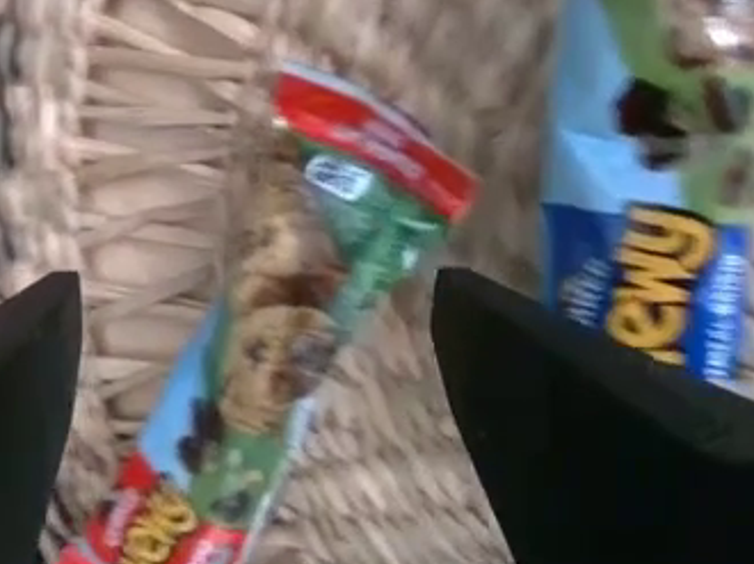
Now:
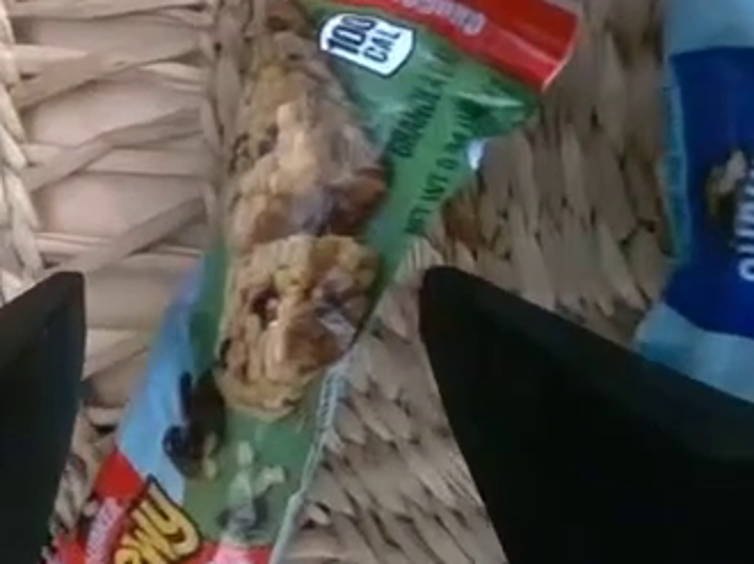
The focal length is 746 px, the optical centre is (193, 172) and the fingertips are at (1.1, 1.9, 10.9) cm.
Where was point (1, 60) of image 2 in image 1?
[67, 148]
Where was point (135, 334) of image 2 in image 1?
[155, 365]
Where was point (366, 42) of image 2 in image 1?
[339, 177]
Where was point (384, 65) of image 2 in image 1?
[350, 195]
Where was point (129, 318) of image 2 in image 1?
[150, 352]
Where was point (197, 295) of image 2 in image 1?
[208, 341]
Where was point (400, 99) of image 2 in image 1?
[360, 219]
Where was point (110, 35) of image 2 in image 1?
[155, 139]
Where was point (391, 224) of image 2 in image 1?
[349, 303]
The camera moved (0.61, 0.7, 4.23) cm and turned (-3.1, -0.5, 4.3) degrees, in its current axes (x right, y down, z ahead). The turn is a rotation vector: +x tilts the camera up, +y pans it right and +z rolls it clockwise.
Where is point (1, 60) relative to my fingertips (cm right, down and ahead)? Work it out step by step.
In image 1: (67, 148)
Lens distortion: small
With the camera's turn undone = (67, 148) rotated by (3.1, 0.5, -4.3) degrees = (70, 117)
Shift in x = 70 - 1 = 69 px
Pixels from centre = 70 - 193 = -123 px
Depth = (focal length * move right - pixels from centre * move ahead) / shift = (746 * 0.61 - (-123) * 4.23) / 69 = (455.06 - (-520.29)) / 69 = 975.35 / 69 = 14.1 cm
Right of the camera = (x - centre x) * depth / focal length = (1 - 193) * 14.1 / 746 = -3.6 cm
Down from the camera = (y - centre y) * depth / focal length = (60 - 172) * 14.1 / 746 = -2.1 cm
From the fingertips = (right, down, depth) - fingertips = (-3.6, -2.1, 14.1) - (1.1, 1.9, 10.9) = (-4.7, -4.0, 3.2) cm
Between the fingers? no
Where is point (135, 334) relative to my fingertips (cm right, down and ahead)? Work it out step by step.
In image 1: (155, 365)
Lens distortion: small
With the camera's turn undone = (155, 365) rotated by (3.1, 0.5, -4.3) degrees = (175, 324)
Shift in x = 175 - 135 = 40 px
Pixels from centre = 175 - 193 = -18 px
Depth = (focal length * move right - pixels from centre * move ahead) / shift = (746 * 0.61 - (-18) * 4.23) / 40 = (455.06 - (-76.14)) / 40 = 531.2 / 40 = 13.3 cm
Right of the camera = (x - centre x) * depth / focal length = (135 - 193) * 13.3 / 746 = -1.0 cm
Down from the camera = (y - centre y) * depth / focal length = (334 - 172) * 13.3 / 746 = 2.9 cm
From the fingertips = (right, down, depth) - fingertips = (-1.0, 2.9, 13.3) - (1.1, 1.9, 10.9) = (-2.1, 1.0, 2.4) cm
Between the fingers? no
